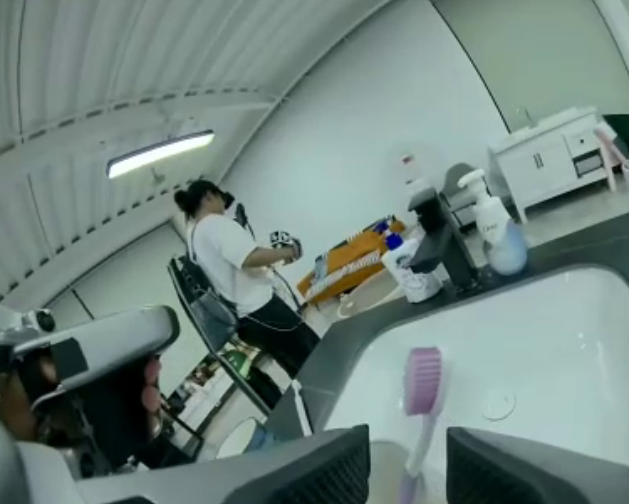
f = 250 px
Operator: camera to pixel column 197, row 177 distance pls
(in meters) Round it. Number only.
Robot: 4.46
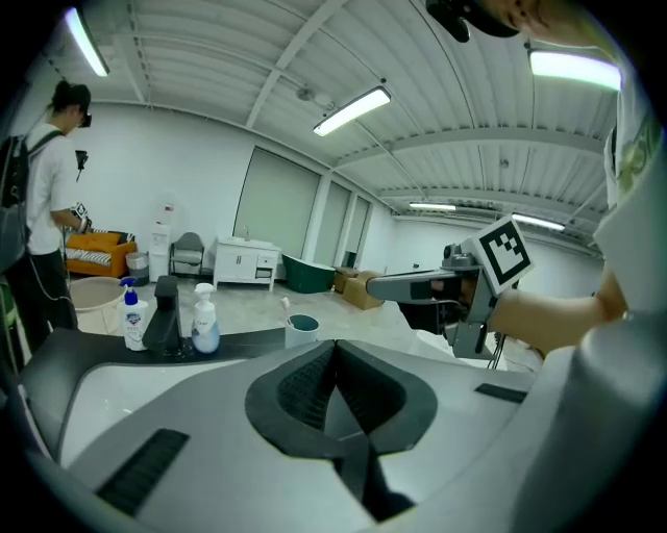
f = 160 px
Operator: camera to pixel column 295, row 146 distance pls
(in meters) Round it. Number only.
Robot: 2.63
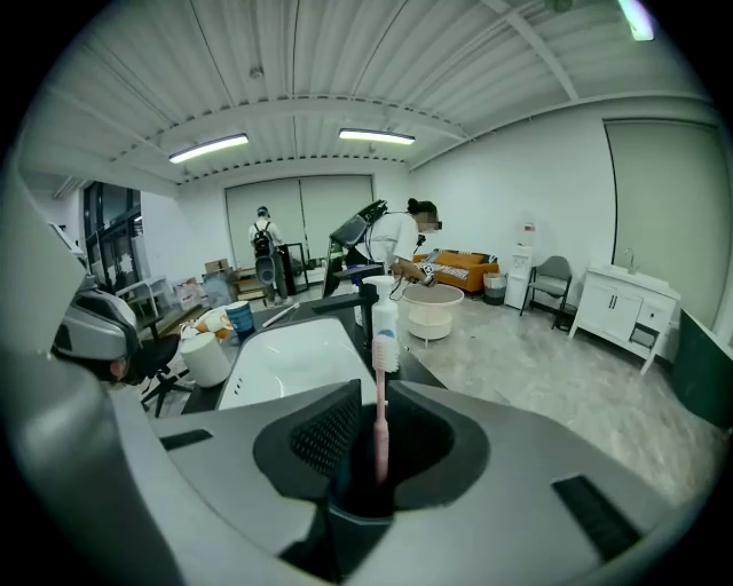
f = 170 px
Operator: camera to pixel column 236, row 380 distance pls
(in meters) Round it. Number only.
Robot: 0.31
